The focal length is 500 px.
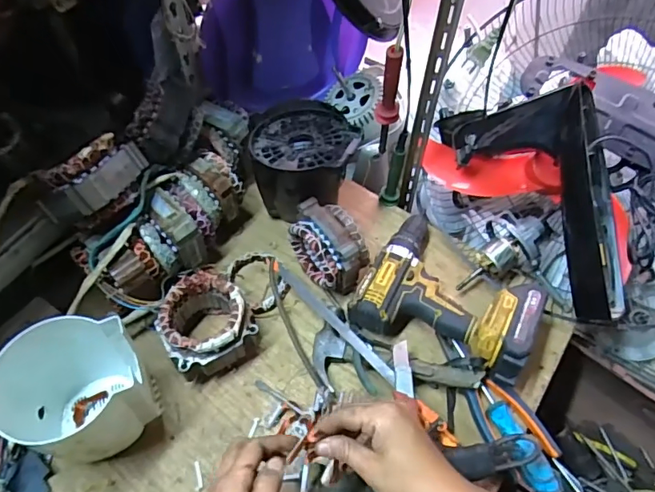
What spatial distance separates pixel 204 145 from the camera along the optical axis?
692 millimetres

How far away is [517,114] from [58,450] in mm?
641

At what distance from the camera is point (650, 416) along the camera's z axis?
2.509 ft

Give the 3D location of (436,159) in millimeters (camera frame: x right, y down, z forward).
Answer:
(156, -123, 716)

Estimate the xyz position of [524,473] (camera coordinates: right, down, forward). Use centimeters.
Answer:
(21.6, 24.8, 54.9)

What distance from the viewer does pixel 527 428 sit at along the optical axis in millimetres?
588

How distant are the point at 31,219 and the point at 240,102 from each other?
355mm

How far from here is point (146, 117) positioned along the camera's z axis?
0.61 meters

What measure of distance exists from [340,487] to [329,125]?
43.6 centimetres

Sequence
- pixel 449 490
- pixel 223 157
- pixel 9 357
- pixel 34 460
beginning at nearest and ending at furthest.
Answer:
pixel 449 490
pixel 9 357
pixel 34 460
pixel 223 157

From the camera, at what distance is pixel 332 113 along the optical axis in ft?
2.21

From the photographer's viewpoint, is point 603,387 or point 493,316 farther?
point 603,387

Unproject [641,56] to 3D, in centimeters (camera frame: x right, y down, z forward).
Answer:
(44.4, -26.8, 70.9)

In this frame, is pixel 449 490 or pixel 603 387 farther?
pixel 603 387

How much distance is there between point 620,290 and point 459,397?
0.26 meters

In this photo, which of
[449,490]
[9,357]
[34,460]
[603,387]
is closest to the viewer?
[449,490]

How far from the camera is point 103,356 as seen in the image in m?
0.61

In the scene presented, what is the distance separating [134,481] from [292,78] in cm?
62.1

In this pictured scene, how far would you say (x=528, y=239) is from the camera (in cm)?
63.0

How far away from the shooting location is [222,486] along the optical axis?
1.277ft

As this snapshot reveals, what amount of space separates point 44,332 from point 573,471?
76.9 centimetres

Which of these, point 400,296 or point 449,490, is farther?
point 400,296

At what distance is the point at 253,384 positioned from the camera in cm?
61.8
